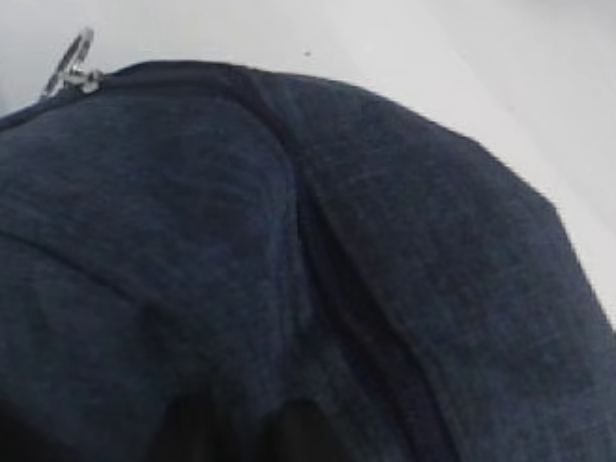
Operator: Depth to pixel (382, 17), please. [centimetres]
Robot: 46.1
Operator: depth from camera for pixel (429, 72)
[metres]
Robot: 0.463
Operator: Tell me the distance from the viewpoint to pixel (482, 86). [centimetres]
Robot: 47.2
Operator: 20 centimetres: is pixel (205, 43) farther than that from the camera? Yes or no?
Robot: Yes
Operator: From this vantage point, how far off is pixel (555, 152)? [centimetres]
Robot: 47.8
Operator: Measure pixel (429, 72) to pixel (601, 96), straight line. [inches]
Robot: 3.9
